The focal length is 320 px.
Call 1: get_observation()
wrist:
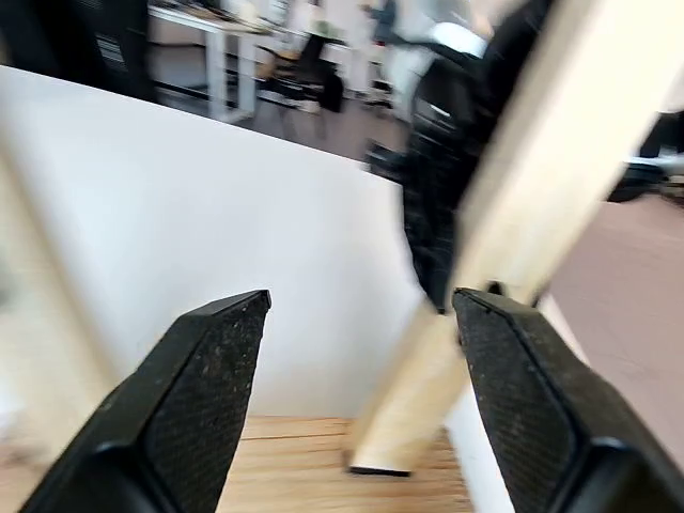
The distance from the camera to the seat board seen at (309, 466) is 17.9 cm.
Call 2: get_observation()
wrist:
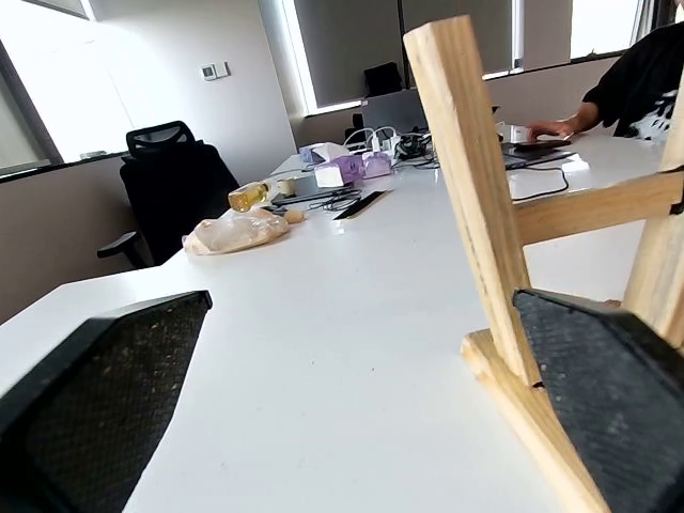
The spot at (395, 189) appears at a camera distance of 90.7 cm.
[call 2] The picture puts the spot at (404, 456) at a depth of 22.0 cm.
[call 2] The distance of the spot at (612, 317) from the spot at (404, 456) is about 19.4 cm.
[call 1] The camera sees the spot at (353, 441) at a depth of 19.6 cm.
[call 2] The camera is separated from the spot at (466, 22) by 14.6 cm.
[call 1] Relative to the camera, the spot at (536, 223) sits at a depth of 12.5 cm.
